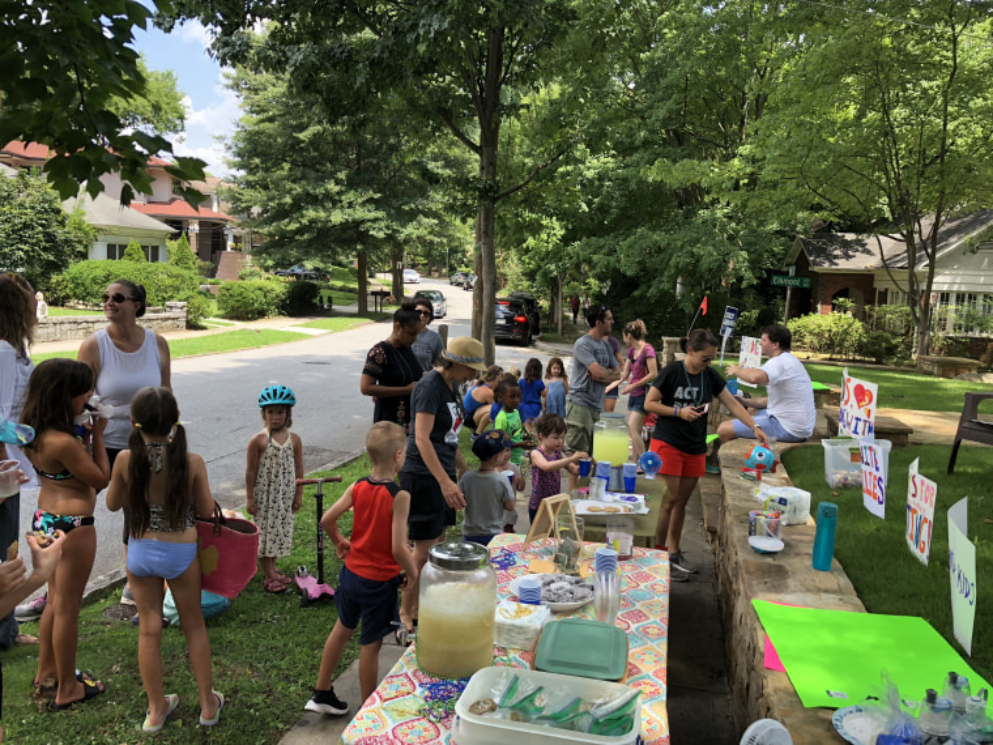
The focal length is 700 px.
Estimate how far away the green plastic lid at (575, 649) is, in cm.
256.8
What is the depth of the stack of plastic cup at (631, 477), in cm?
545.3
